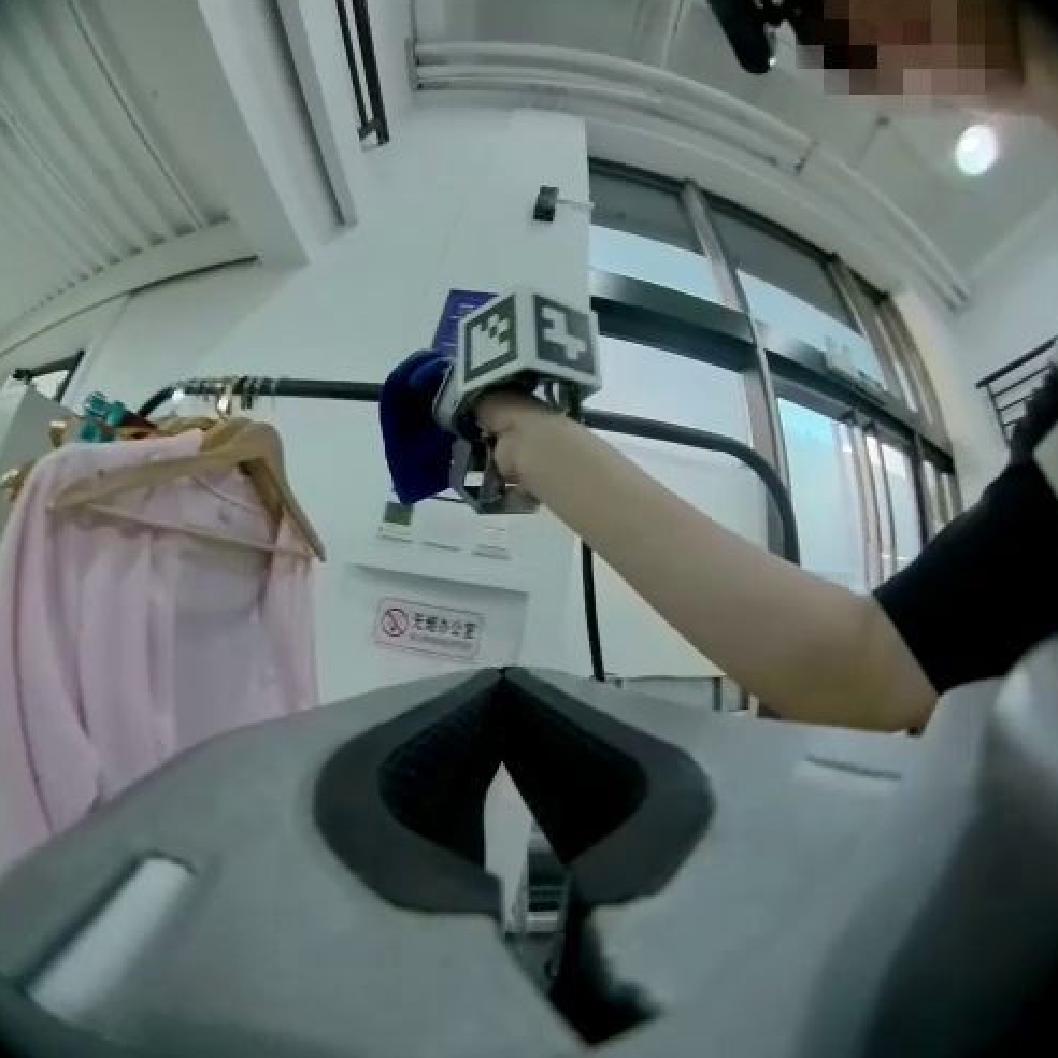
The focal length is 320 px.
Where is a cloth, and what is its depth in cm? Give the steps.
Location: (413, 429)
Edge pixels: (413, 354), (421, 500)
Size in the image = sqrt((421 - 413)^2 + (500 - 354)^2) = 146 px
Real size ≈ 14.3 cm
Distance from the camera = focal length * real size / size in the image = 320 * 14.3 / 146 = 31.3 cm
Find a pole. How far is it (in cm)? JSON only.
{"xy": [312, 392], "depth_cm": 36.9}
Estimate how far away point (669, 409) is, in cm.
126.7
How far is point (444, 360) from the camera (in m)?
0.26
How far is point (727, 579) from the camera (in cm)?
16.7
